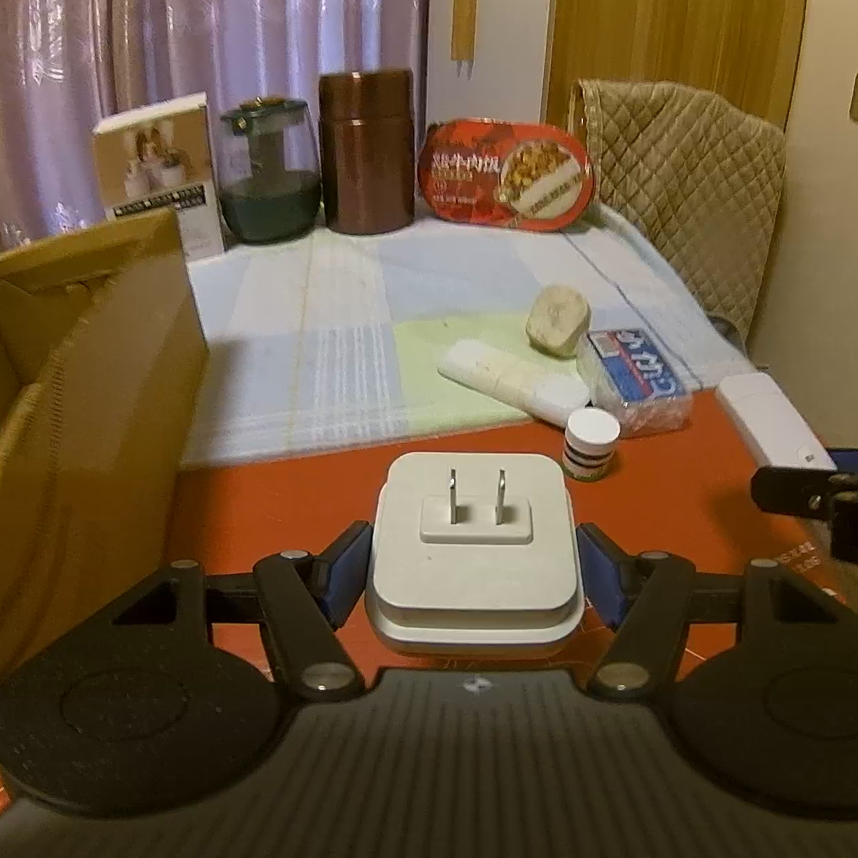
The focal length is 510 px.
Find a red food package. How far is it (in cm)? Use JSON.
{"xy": [510, 173], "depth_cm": 53.8}
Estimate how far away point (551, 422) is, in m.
0.33
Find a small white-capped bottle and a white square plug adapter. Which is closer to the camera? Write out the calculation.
Small white-capped bottle: pixel (590, 446), depth ≈ 27.3 cm
White square plug adapter: pixel (473, 561), depth ≈ 12.0 cm
Compare the depths: 12.0 < 27.3
Closer to the camera: white square plug adapter
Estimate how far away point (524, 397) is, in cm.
32.5
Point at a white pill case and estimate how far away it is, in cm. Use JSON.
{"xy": [516, 382], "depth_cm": 33.1}
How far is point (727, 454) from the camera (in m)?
0.31
